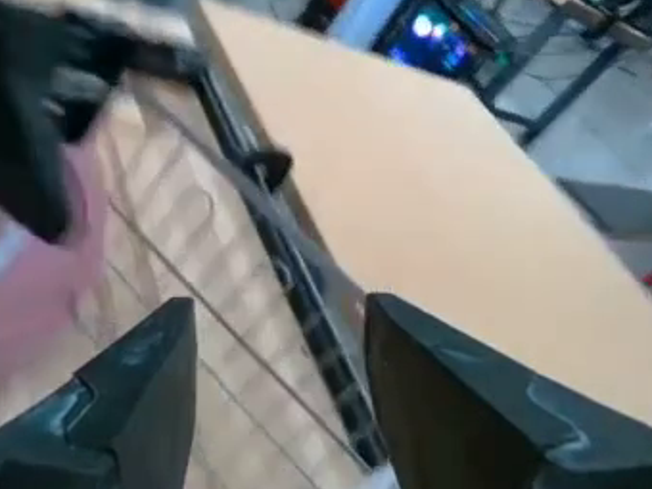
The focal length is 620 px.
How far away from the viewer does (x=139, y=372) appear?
0.074 metres

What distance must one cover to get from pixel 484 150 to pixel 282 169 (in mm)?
611

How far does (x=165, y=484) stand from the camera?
0.282ft

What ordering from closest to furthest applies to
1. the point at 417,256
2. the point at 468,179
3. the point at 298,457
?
the point at 298,457 → the point at 417,256 → the point at 468,179

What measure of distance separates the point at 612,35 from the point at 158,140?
3.030 metres

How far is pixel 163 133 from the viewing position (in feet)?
2.182

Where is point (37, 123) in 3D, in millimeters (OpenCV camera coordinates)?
(-85, -36, 171)

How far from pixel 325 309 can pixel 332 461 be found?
0.525 ft

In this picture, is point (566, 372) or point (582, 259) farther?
point (582, 259)

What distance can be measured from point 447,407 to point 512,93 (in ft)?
12.155

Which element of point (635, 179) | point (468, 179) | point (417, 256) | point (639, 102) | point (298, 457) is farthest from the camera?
point (639, 102)

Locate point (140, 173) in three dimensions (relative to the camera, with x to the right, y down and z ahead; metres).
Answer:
(-0.186, -0.071, 0.603)

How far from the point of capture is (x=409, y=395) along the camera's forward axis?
90 millimetres

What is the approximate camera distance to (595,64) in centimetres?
330.8

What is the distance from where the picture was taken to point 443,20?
2.941 m

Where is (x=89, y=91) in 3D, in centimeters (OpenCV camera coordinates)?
(-10.1, -6.6, 25.1)

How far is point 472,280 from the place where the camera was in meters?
0.854

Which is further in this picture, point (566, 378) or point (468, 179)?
point (468, 179)

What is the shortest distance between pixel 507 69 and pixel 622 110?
111.87 inches

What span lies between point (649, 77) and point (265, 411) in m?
5.601

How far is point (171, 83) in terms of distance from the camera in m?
0.737

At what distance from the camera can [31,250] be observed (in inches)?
14.54

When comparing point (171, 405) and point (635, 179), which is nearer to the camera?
point (171, 405)
